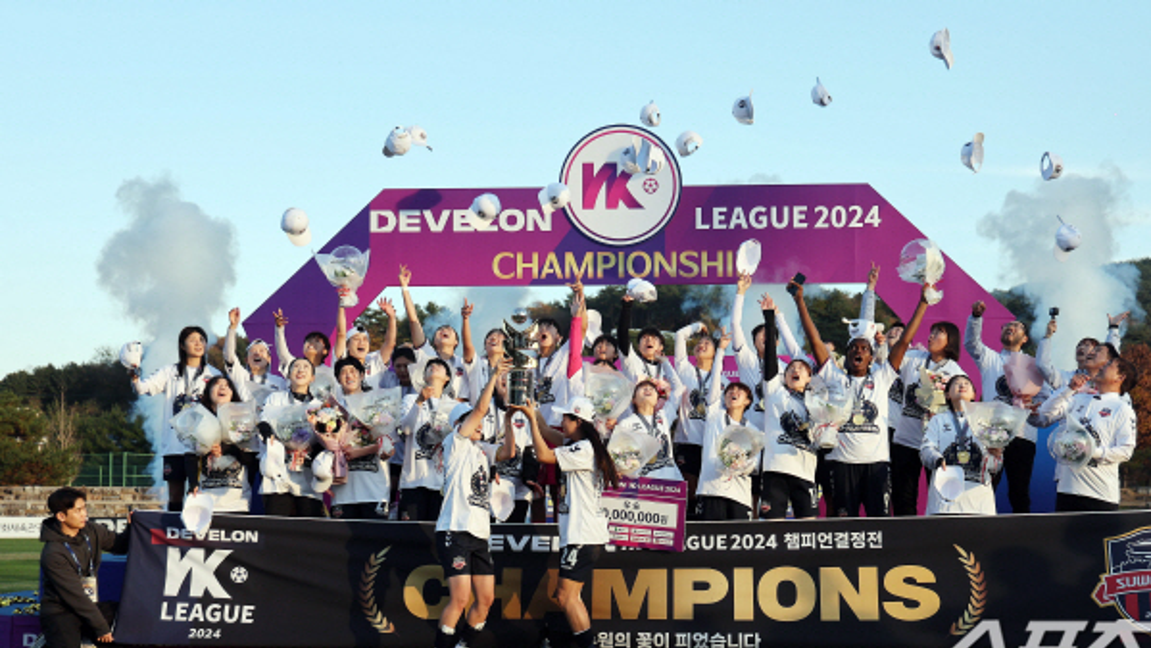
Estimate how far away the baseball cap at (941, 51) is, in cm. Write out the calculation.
Edge pixels: (941, 29), (948, 69)
Physical span ~ 39.1 cm
Apparent span = sqrt((948 - 941)**2 + (69 - 29)**2) = 41 px
Focal length ~ 1110 px
Depth = focal length * physical span / apparent span = 1110 * 39.1 / 41 = 1058.6 cm
